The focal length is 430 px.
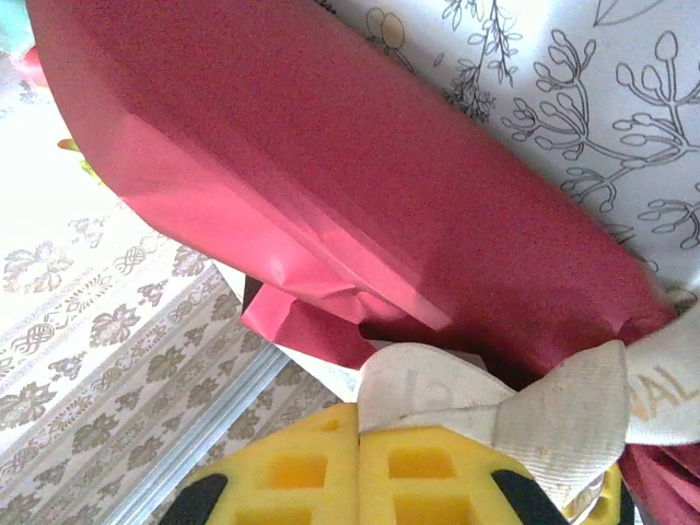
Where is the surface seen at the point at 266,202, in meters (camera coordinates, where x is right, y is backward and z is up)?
(-0.023, -0.112, 0.016)

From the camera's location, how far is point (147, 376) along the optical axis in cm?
66.8

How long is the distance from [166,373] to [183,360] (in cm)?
3.2

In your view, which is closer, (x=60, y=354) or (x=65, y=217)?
(x=65, y=217)

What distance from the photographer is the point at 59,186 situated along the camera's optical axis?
16.93 inches

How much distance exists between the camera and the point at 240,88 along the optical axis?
0.110 m

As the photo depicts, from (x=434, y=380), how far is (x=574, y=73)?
3.29 inches

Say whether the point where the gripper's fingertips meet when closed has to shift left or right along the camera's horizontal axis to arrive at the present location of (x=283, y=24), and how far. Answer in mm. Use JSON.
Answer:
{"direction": "left", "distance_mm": 20}

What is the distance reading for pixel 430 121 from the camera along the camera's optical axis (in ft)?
0.364

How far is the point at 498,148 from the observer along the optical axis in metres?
0.116

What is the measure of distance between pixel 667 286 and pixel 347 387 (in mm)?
565

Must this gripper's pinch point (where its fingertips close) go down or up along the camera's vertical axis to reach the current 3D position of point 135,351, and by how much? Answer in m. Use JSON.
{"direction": "down", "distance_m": 0.095}

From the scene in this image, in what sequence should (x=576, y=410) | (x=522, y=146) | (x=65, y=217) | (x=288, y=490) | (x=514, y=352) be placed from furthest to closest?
(x=65, y=217) → (x=522, y=146) → (x=514, y=352) → (x=576, y=410) → (x=288, y=490)

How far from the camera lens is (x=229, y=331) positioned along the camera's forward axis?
775mm

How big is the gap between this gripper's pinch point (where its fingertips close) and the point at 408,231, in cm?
4.6

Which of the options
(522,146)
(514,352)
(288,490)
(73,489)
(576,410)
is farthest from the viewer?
(73,489)

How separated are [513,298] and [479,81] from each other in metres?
0.066

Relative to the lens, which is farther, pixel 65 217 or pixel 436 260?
pixel 65 217

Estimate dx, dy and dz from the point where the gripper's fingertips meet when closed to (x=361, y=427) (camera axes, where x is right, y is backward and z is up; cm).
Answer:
(0.0, 1.5, 0.5)

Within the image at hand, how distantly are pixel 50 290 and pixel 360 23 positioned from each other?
19.47 inches

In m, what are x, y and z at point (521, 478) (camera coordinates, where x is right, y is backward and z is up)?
(0.024, -0.061, -0.031)

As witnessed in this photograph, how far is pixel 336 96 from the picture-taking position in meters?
0.110

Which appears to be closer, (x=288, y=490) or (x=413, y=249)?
(x=288, y=490)

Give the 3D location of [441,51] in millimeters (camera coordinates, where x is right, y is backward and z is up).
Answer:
(26, -127, 63)

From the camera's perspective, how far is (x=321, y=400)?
861mm

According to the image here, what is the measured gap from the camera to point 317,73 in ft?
0.365

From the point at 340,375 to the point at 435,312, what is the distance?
0.528 metres
